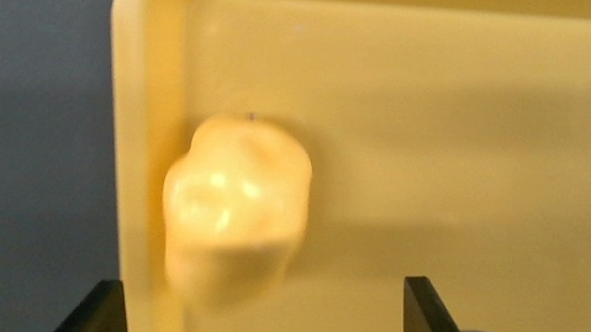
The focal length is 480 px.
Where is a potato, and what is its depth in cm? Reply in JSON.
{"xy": [237, 205], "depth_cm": 20.0}
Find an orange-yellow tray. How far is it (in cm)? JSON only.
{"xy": [453, 73], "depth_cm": 23.1}
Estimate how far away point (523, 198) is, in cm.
24.5
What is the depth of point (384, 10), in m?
0.224
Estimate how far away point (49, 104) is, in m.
0.235
